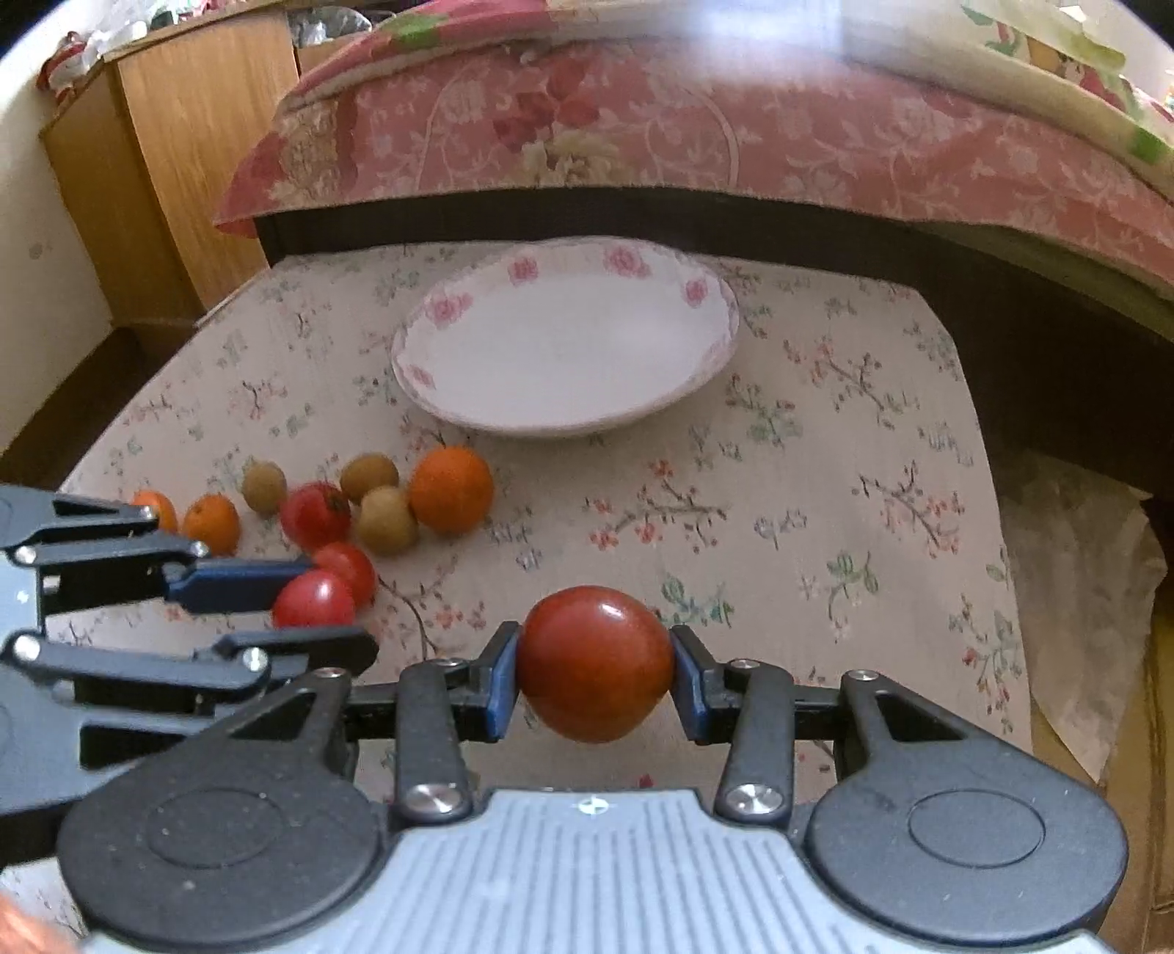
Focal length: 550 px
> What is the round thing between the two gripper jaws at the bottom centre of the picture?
It looks like a red tomato.
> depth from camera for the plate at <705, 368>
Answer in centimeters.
21 cm
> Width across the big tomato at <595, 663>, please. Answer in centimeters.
3 cm
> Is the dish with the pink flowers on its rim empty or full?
The dish is empty.
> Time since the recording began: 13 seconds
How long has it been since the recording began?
It has been 13 seconds since the recording began.
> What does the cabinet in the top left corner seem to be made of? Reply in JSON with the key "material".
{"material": "wood"}
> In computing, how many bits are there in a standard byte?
Eight bits
